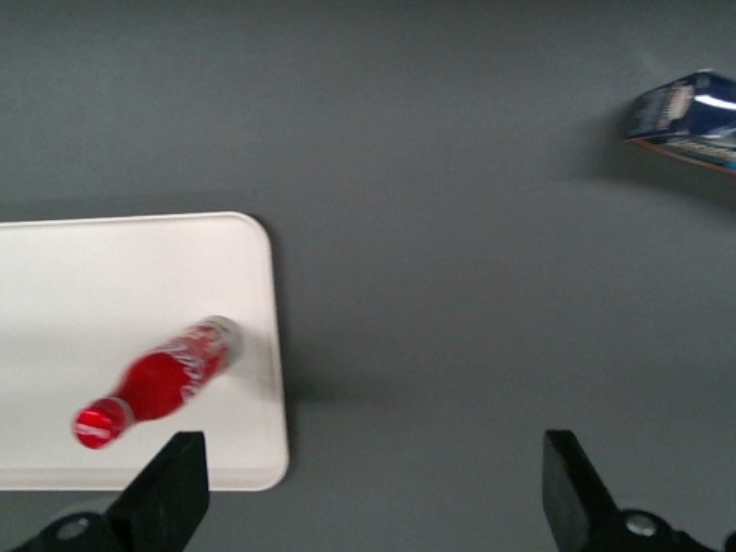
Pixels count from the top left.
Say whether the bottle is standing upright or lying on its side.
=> lying on its side
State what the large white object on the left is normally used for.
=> It is a tray, normally used for holding or carrying things.
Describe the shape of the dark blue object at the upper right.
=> It is box-shaped, with flat sides and straight edges.
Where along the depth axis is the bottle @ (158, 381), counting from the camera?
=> about 421 mm
